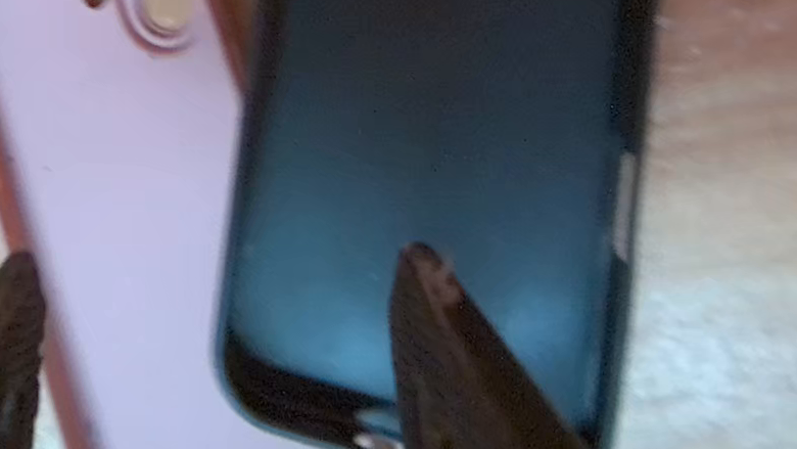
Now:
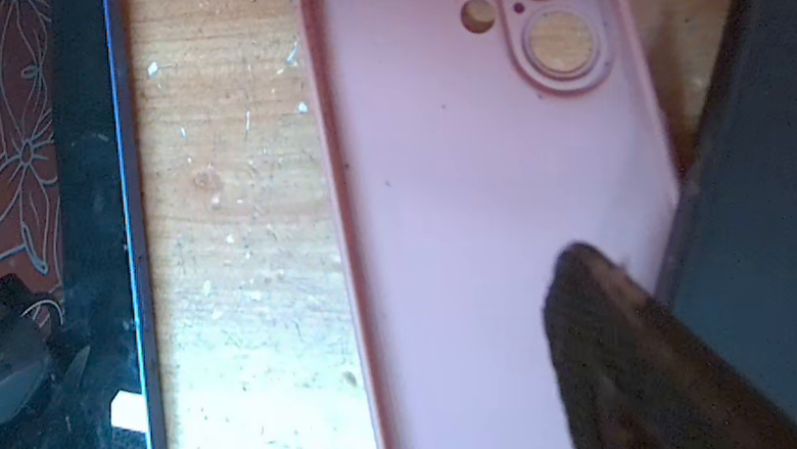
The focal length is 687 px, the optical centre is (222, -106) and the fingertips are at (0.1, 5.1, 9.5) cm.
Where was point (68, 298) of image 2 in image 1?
out of view
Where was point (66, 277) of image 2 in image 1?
out of view
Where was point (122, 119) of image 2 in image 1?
out of view
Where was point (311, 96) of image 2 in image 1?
out of view
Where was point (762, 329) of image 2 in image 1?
[335, 233]
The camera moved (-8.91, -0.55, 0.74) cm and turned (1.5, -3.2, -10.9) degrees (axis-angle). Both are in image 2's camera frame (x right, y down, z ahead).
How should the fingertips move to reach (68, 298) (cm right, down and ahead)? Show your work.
In image 1: out of view, so can't triangulate
Depth by eye ≈ 19.2 cm
Right of the camera ≈ -4.3 cm
Down from the camera ≈ 10.5 cm
Offset = (right, down, depth) - fingertips = (-4.3, 10.5, 19.2) - (0.1, 5.1, 9.5) = (-4.4, 5.4, 9.7) cm
Between the fingers? no
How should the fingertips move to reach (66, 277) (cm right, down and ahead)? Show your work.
In image 1: out of view, so can't triangulate
Depth by eye ≈ 19.3 cm
Right of the camera ≈ -4.4 cm
Down from the camera ≈ 10.0 cm
Offset = (right, down, depth) - fingertips = (-4.4, 10.0, 19.3) - (0.1, 5.1, 9.5) = (-4.5, 4.9, 9.8) cm
Between the fingers? no
